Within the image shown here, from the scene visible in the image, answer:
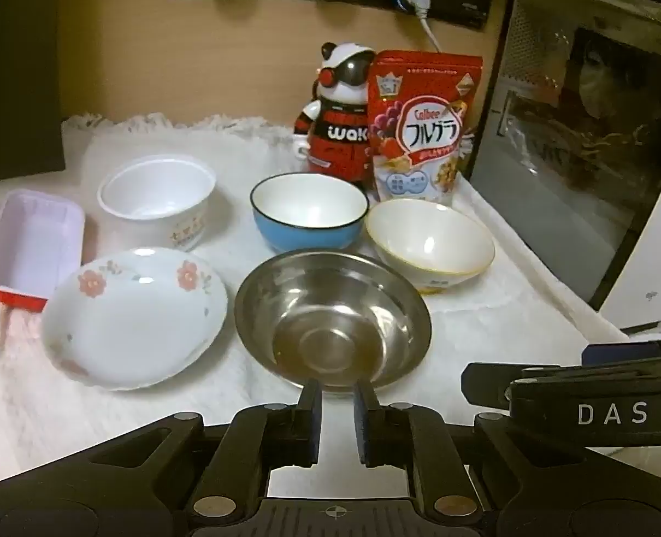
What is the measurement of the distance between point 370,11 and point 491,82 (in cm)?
21.4

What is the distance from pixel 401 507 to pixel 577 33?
0.56m

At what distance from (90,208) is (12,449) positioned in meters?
0.35

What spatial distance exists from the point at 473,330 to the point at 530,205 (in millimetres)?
218

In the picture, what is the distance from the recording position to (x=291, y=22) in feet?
1.73

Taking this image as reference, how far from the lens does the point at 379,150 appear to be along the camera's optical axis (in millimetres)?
532

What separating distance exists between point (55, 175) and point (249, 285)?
37.3 cm

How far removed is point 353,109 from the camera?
51.0 cm

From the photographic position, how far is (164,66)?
0.53 metres

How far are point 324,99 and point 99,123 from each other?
343 millimetres

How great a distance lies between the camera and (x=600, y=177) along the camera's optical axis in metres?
0.40

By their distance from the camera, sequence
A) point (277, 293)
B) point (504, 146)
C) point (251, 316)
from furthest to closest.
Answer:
point (504, 146) → point (277, 293) → point (251, 316)

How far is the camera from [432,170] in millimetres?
562

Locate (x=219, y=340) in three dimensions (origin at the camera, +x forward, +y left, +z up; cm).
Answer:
(37.0, 10.4, -6.6)

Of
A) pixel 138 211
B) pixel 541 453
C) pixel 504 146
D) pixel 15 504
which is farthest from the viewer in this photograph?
pixel 504 146

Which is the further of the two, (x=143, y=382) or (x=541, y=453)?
(x=143, y=382)

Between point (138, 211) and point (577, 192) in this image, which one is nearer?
point (577, 192)

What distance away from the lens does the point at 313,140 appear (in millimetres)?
543

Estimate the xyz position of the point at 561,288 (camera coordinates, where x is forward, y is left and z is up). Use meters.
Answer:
(0.432, -0.273, -0.021)

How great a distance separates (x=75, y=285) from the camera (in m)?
0.36

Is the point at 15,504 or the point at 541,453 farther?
the point at 541,453

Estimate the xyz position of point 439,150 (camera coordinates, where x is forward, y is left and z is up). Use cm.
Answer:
(56.5, -15.7, 17.2)

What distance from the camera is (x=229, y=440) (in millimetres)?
81
